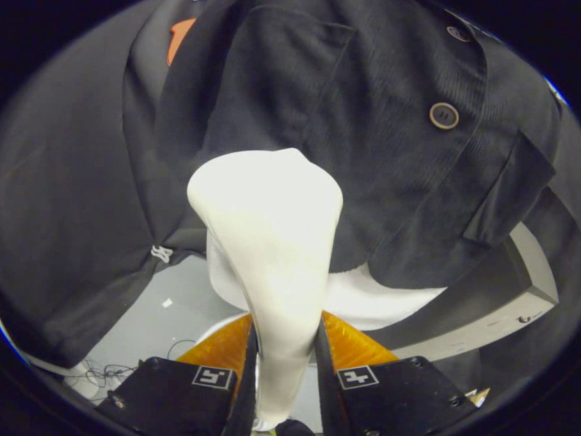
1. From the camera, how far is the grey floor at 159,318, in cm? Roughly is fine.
84
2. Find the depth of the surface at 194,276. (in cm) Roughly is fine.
106
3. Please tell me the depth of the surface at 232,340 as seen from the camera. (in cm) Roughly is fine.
9
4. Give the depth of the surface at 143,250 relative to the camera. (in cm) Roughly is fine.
99
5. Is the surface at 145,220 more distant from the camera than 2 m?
no
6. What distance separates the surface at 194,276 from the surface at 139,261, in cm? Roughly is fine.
37
